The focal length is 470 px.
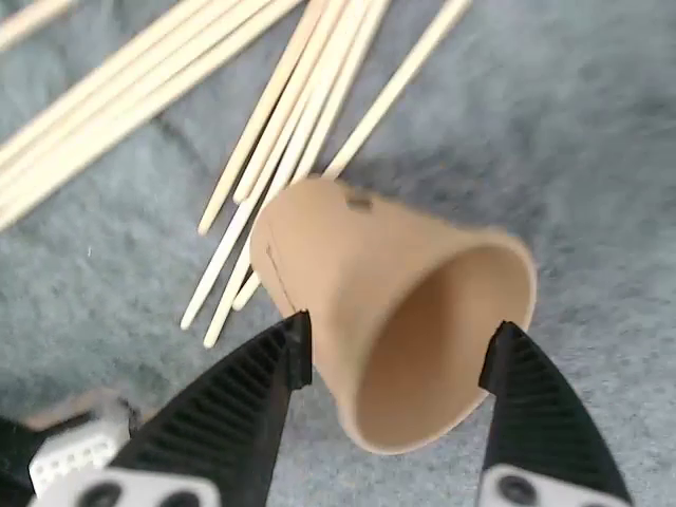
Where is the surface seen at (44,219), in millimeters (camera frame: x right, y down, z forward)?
(-136, -16, 213)

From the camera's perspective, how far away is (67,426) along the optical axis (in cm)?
26.7

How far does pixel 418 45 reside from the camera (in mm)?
180

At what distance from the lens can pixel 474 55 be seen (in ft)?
0.598

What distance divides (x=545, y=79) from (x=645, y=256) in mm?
96

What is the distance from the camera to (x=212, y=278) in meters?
0.222

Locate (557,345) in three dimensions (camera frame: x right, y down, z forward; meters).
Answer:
(0.104, 0.046, 0.239)

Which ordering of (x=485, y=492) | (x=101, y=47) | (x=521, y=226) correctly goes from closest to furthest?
(x=485, y=492) → (x=101, y=47) → (x=521, y=226)

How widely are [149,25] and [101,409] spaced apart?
0.648 ft

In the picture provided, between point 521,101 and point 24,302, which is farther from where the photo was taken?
point 24,302

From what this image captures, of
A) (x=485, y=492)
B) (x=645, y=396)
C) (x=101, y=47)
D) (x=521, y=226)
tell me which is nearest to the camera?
(x=485, y=492)

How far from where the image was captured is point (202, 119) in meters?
0.194

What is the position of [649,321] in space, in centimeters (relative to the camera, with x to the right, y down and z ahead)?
(14.6, 3.3, 23.3)

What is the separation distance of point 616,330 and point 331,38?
19.0 centimetres

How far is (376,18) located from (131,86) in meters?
0.097

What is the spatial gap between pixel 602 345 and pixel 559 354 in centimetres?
2.1

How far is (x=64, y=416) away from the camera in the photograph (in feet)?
0.858

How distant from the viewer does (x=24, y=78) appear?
7.36 inches

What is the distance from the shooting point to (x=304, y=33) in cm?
17.7

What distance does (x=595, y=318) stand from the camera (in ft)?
0.762

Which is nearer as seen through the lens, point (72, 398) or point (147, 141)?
point (147, 141)

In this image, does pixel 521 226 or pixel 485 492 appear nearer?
pixel 485 492

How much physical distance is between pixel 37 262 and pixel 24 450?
0.120 m
